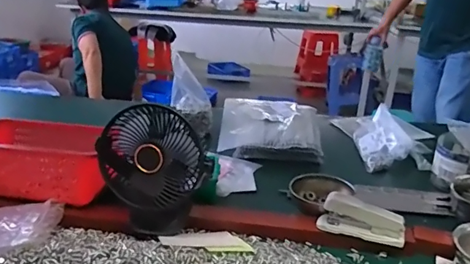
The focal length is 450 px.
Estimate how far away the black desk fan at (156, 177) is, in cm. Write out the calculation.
Edges: (151, 103), (152, 235)
True size ≈ 18.9 cm
Size in the image = √((152 − 151)² + (235 − 103)²) = 132 px
Depth = focal length × true size ÷ size in the image = 450 × 18.9 ÷ 132 = 64.4 cm
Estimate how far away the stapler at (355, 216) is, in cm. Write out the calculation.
Edges: (317, 218), (404, 238)
True size ≈ 13.4 cm
Size in the image = √((404 − 317)² + (238 − 218)²) = 89 px
Depth = focal length × true size ÷ size in the image = 450 × 13.4 ÷ 89 = 67.8 cm
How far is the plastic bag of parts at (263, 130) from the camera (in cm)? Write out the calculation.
Edges: (220, 128), (320, 134)
True size ≈ 24.2 cm
Size in the image = √((320 − 220)² + (134 − 128)²) = 100 px
Depth = focal length × true size ÷ size in the image = 450 × 24.2 ÷ 100 = 108.9 cm
